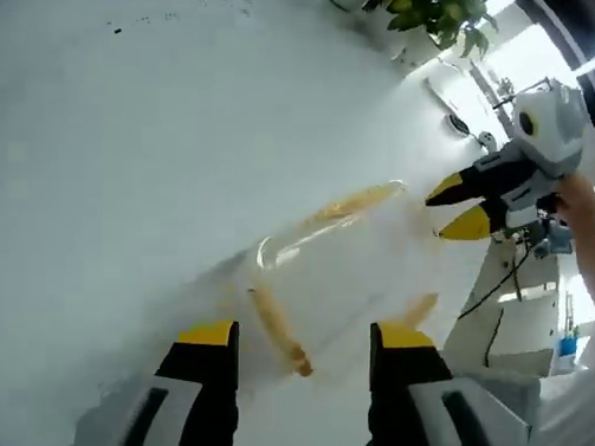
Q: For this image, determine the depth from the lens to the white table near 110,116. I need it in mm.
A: 187 mm.
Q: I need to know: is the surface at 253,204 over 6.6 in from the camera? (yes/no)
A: Yes.
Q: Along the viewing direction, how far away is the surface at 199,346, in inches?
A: 3.2 in.
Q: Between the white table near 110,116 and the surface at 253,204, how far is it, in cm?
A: 18.3 cm.
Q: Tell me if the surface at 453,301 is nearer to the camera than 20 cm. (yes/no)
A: No.
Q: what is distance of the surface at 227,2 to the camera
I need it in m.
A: 0.311 m.
